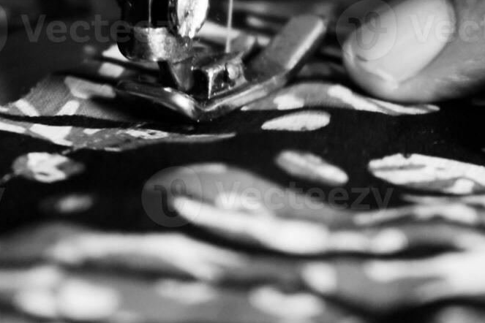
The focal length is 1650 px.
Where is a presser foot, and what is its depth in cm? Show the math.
Position in the image: (232, 74)
Edge pixels: (123, 93), (325, 35)
Span in pixels = sqrt((325 - 123)^2 + (93 - 35)^2) = 210 px
Physical span ≈ 2.3 cm
Distance from the camera = focal length * physical span / span in pixels = 1650 * 2.3 / 210 = 18.1 cm
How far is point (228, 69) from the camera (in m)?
0.180
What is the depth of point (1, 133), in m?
0.170
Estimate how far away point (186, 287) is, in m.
0.146
